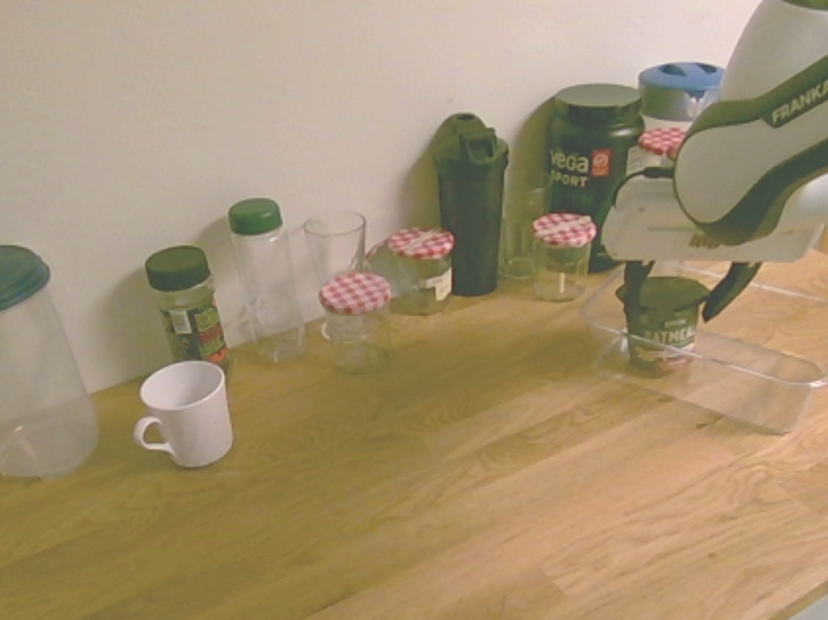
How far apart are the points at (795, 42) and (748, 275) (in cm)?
26.7
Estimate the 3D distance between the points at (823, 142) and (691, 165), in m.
0.099
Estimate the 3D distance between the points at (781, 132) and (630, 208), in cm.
22.1
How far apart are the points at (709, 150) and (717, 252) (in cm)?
23.3
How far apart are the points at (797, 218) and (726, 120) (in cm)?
8.6
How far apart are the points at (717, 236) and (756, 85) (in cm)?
13.5
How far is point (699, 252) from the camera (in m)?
0.738
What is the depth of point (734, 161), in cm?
50.9
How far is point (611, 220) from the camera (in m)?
0.725
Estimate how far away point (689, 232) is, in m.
0.718
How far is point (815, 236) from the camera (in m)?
0.718
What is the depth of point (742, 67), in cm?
59.0
